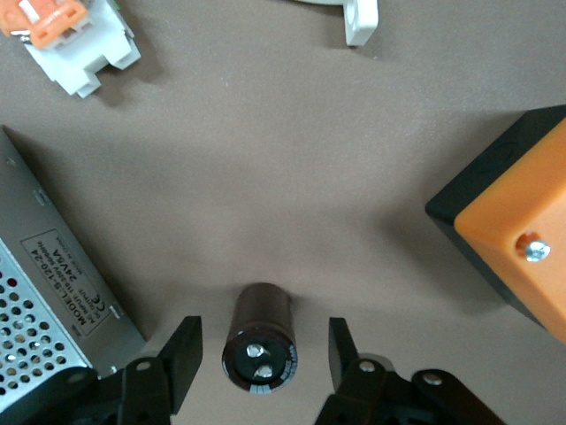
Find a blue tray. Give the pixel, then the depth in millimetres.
I can't spot any blue tray.

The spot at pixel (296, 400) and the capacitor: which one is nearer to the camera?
The capacitor.

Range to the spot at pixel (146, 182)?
Approx. 164 mm.

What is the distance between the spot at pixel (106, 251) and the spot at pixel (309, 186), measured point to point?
Approx. 105 mm.

